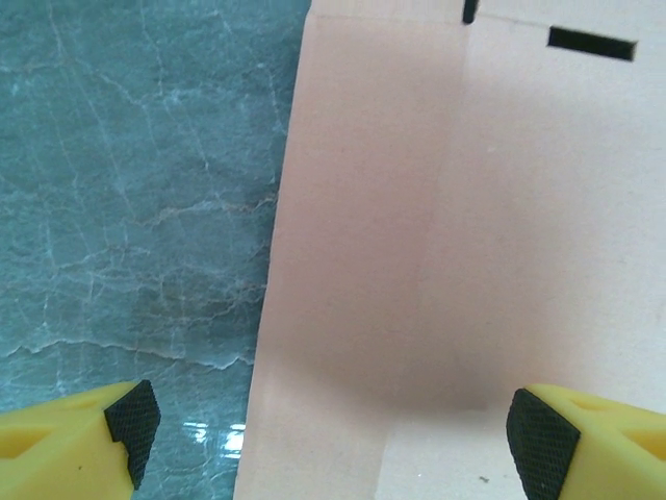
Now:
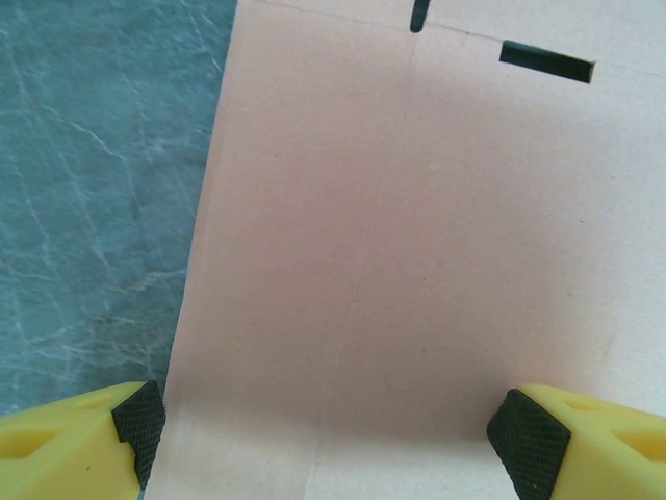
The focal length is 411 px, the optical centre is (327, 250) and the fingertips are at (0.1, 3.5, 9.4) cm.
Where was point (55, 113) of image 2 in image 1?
[87, 65]
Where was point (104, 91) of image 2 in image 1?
[129, 47]
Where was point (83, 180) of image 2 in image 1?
[109, 125]
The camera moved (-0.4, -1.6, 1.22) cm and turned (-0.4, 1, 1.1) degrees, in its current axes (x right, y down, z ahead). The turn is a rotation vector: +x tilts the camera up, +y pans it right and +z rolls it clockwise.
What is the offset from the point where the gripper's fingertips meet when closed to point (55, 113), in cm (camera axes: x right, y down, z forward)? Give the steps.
Match in image 1: (87, 65)
Lens distortion: small
Without the rotation = (87, 65) rotated by (0.4, -1, -1.1) degrees = (73, 64)
Parallax in y = 64 - 113 = -49 px
Pixels from centre = 64 - 250 = -186 px
Depth = (focal length · move down - pixels from centre · move ahead) / parallax = (411 · (-1.6) - (-186) · 1.22) / (-49) = (-657.6 - (-226.92)) / (-49) = -430.68 / (-49) = 8.8 cm
Right of the camera = (x - centre x) · depth / focal length = (55 - 327) · 8.8 / 411 = -5.8 cm
Down from the camera = (y - centre y) · depth / focal length = (113 - 250) · 8.8 / 411 = -2.9 cm
Offset = (right, down, depth) - fingertips = (-5.8, -2.9, 8.8) - (0.1, 3.5, 9.4) = (-5.9, -6.4, -0.6) cm
Would the fingertips close on that exact spot? no
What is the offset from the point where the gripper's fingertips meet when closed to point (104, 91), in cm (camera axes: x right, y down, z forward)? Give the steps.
Match in image 1: (129, 47)
Lens distortion: small
Without the rotation = (129, 47) rotated by (0.4, -1, -1.1) degrees = (115, 46)
Parallax in y = 46 - 91 = -45 px
Pixels from centre = 46 - 250 = -204 px
Depth = (focal length · move down - pixels from centre · move ahead) / parallax = (411 · (-1.6) - (-204) · 1.22) / (-45) = (-657.6 - (-248.88)) / (-45) = -408.72 / (-45) = 9.1 cm
Right of the camera = (x - centre x) · depth / focal length = (104 - 327) · 9.1 / 411 = -4.9 cm
Down from the camera = (y - centre y) · depth / focal length = (91 - 250) · 9.1 / 411 = -3.5 cm
Offset = (right, down, depth) - fingertips = (-4.9, -3.5, 9.1) - (0.1, 3.5, 9.4) = (-5.0, -7.0, -0.3) cm
Would the fingertips close on that exact spot? no
